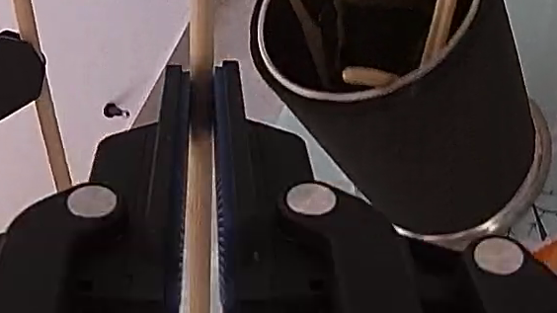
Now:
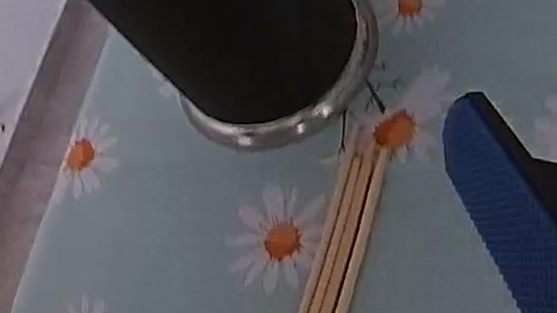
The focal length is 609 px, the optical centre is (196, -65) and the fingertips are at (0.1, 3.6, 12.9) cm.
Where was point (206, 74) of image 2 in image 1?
[407, 205]
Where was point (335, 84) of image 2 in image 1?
[506, 205]
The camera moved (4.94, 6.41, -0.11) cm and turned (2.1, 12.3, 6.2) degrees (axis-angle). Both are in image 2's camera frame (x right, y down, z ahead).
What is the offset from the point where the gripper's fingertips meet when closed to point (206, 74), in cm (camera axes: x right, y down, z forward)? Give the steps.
Same point in image 1: (407, 205)
Lens distortion: too large to triangulate
Depth by eye ≈ 27.4 cm
Right of the camera ≈ 0.5 cm
Down from the camera ≈ 6.4 cm
Offset = (right, down, depth) - fingertips = (0.5, 6.4, 27.4) - (0.1, 3.6, 12.9) = (0.4, 2.8, 14.5) cm
Between the fingers? no
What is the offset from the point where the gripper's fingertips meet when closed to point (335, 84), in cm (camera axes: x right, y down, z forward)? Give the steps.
Same point in image 1: (506, 205)
Lens distortion: too large to triangulate
Depth by eye ≈ 29.9 cm
Right of the camera ≈ 7.1 cm
Down from the camera ≈ 7.6 cm
Offset = (right, down, depth) - fingertips = (7.1, 7.6, 29.9) - (0.1, 3.6, 12.9) = (7.0, 4.0, 17.0) cm
Between the fingers? no
